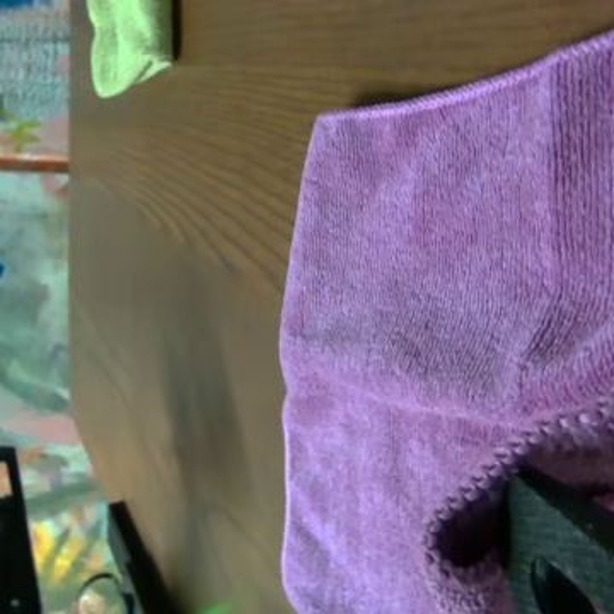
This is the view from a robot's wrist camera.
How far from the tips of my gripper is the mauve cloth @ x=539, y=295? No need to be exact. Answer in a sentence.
The distance from the fingertips to the mauve cloth @ x=539, y=295 is 14 cm.

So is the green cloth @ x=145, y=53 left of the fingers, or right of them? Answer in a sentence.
Horizontally, the green cloth @ x=145, y=53 is offset from the gripper to the left.

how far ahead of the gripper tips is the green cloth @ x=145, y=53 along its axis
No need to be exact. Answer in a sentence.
Ignoring sideways offset, the green cloth @ x=145, y=53 is ahead of the fingertips along the tool axis by 42 cm.

